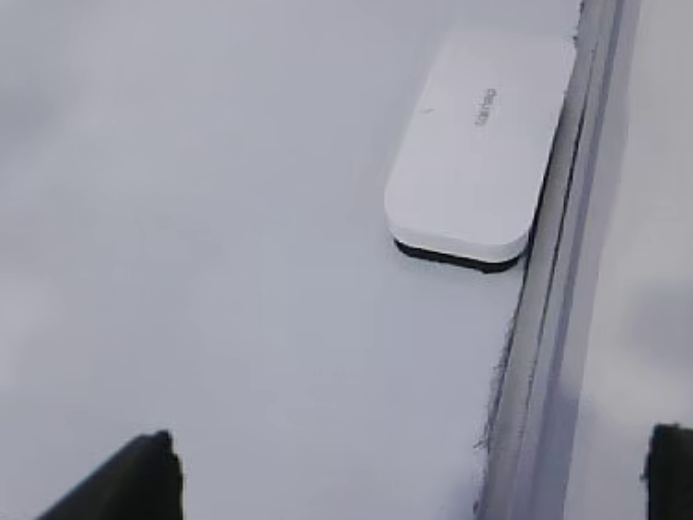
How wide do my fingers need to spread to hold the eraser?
Around 6.2 centimeters.
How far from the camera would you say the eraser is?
Around 38.0 centimeters.
